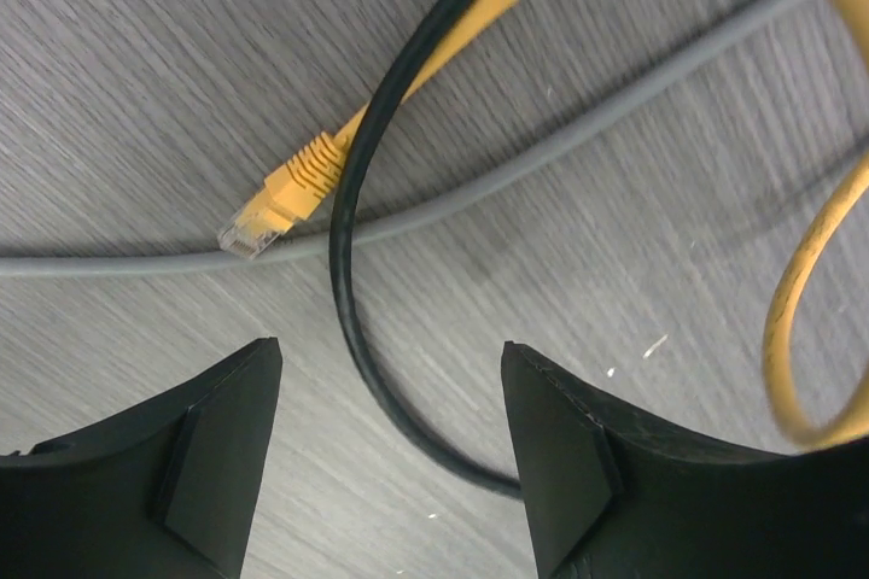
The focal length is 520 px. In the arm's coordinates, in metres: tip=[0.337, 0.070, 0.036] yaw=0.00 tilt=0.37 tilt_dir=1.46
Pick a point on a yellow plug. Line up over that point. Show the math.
Yellow plug: pixel (301, 181)
Going straight down, the gripper lands at: (384, 307)
Offset right in the picture ≈ -0.022 m
Offset up in the picture ≈ 0.047 m
Picture right, in the arm's axes = (cos(yaw), sin(yaw)) = (cos(0.00), sin(0.00)) = (1.000, 0.000)
Picture up, in the arm's axes = (-sin(yaw), cos(yaw)) = (0.000, 1.000)
Move = offset right · picture right + offset up · picture up = -0.022 · (1.000, 0.000) + 0.047 · (0.000, 1.000) = (-0.022, 0.047) m
Goal = tip + move = (0.337, 0.070) + (-0.022, 0.047) = (0.315, 0.117) m
Length of the move = √((-0.022)² + 0.047²) = 0.052 m
Lined up before moving (within 0.02 m)? 0.052 ≥ 0.02, so no
